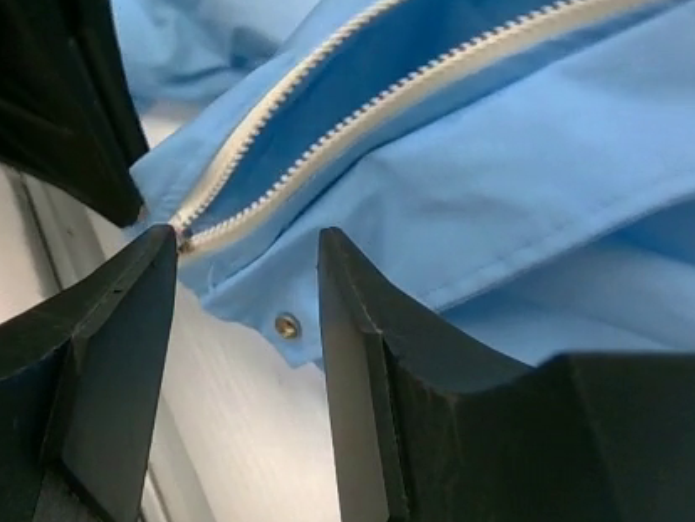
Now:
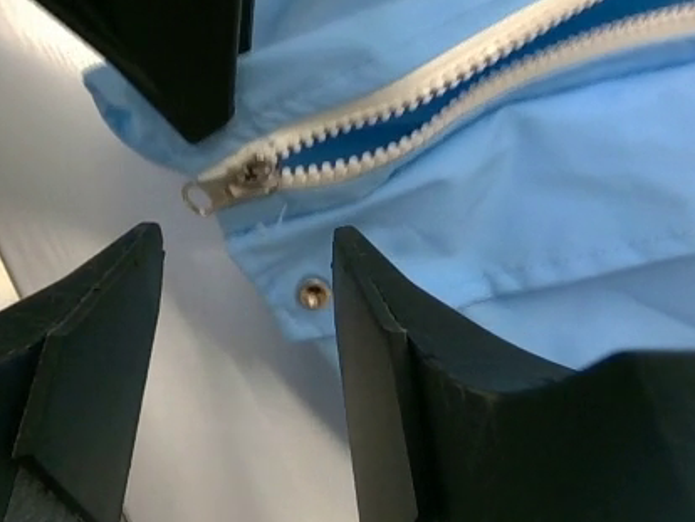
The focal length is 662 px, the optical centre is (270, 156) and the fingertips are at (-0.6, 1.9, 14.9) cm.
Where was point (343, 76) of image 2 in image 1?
[191, 159]
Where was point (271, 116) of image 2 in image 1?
[167, 199]
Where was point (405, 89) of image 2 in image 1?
[225, 156]
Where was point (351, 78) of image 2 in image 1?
[195, 159]
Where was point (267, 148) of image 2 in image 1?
[177, 221]
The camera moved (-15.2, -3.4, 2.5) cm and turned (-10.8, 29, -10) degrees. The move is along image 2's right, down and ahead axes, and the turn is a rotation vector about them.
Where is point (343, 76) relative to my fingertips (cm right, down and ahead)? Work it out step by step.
Same point in image 1: (191, 159)
Lens distortion: small
With the camera's turn undone = (191, 159) rotated by (10.8, -29, 10) degrees = (-200, -36)
Disparity in x = -200 − 343 = -543 px
Pixels from centre = -200 − 270 = -470 px
Depth = (focal length × move right − pixels from centre × move ahead) ÷ disparity = (662 × (-15.2) − (-470) × 2.5) ÷ (-543) = (-10062.4 − (-1175)) ÷ (-543) = -8887.4 ÷ (-543) = 16.4 cm
Right of the camera = (x − centre x) × depth ÷ focal length = (343 − 270) × 16.4 ÷ 662 = 1.8 cm
Down from the camera = (y − centre y) × depth ÷ focal length = (76 − 156) × 16.4 ÷ 662 = -2.0 cm
Offset = (right, down, depth) − fingertips = (1.8, -2.0, 16.4) − (-0.6, 1.9, 14.9) = (2.4, -3.9, 1.5) cm
Would closing now pinch that exact spot? no
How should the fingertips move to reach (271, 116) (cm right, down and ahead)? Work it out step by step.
Same point in image 1: (167, 199)
Lens distortion: small
With the camera's turn undone = (167, 199) rotated by (10.8, -29, 10) degrees = (-242, 7)
Disparity in x = -242 − 271 = -513 px
Pixels from centre = -242 − 270 = -512 px
Depth = (focal length × move right − pixels from centre × move ahead) ÷ disparity = (662 × (-15.2) − (-512) × 2.5) ÷ (-513) = (-10062.4 − (-1280)) ÷ (-513) = -8782.4 ÷ (-513) = 17.1 cm
Right of the camera = (x − centre x) × depth ÷ focal length = (271 − 270) × 17.1 ÷ 662 = 0.0 cm
Down from the camera = (y − centre y) × depth ÷ focal length = (116 − 156) × 17.1 ÷ 662 = -1.0 cm
Offset = (right, down, depth) − fingertips = (0.0, -1.0, 17.1) − (-0.6, 1.9, 14.9) = (0.6, -2.9, 2.2) cm
Would closing now pinch that exact spot? no
